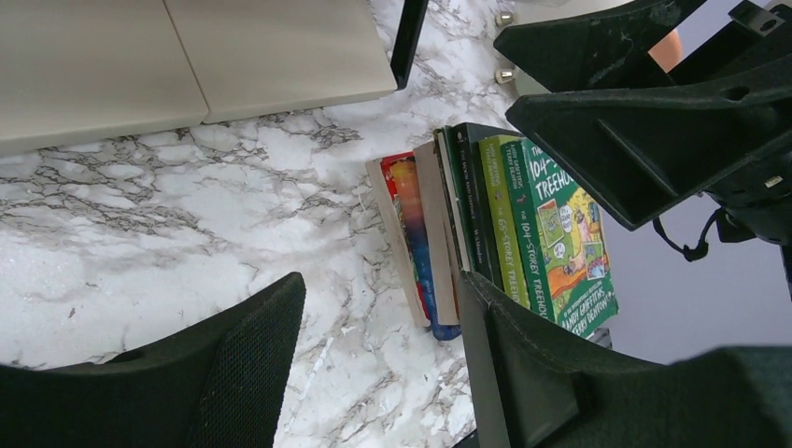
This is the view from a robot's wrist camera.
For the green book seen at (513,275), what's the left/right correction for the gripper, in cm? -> 11.4 cm to the right
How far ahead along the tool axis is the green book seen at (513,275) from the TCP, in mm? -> 126 mm
